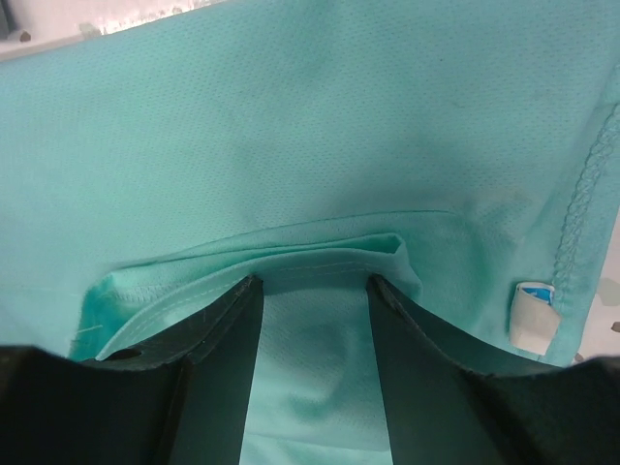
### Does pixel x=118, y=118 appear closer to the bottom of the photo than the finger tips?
no

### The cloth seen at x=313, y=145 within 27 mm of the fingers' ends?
no

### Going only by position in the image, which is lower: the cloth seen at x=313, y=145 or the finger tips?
the finger tips

